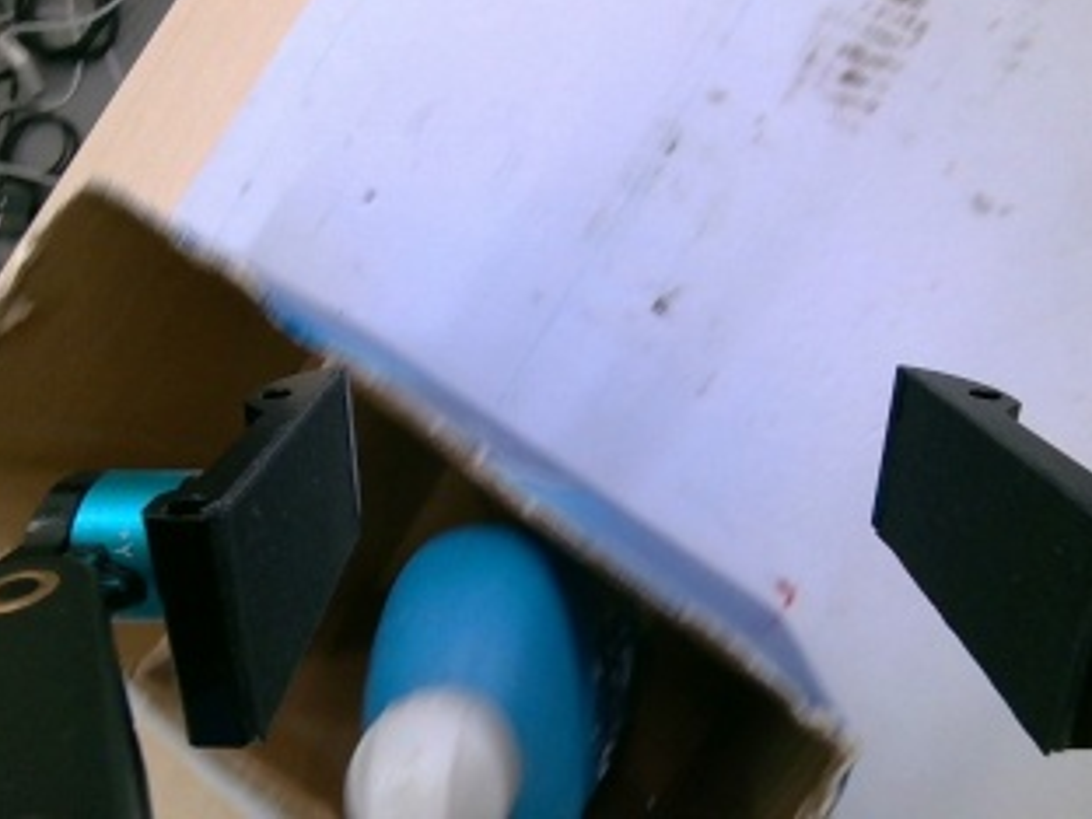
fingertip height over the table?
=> Approximately 229 mm.
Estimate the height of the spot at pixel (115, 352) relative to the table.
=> Approximately 116 mm.
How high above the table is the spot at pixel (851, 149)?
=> Approximately 0 mm.
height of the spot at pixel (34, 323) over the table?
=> Approximately 151 mm.
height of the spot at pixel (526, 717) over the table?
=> Approximately 169 mm.
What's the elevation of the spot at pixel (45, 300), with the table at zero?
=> Approximately 153 mm.
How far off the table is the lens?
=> Approximately 342 mm.
